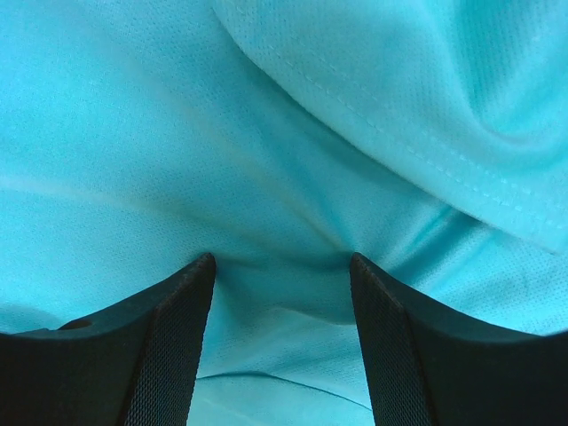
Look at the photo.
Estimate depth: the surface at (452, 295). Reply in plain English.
Close to 13.4 cm.
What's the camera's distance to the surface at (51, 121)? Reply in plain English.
Estimated at 12.5 cm.
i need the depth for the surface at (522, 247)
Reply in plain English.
It's 13.3 cm away.
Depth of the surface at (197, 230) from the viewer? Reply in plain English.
I'd estimate 13.5 cm.
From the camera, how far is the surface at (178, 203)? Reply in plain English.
Looks like 13.0 cm.
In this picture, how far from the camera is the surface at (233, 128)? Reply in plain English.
About 12.0 cm from the camera.
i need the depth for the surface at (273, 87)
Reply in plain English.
It's 11.4 cm away.
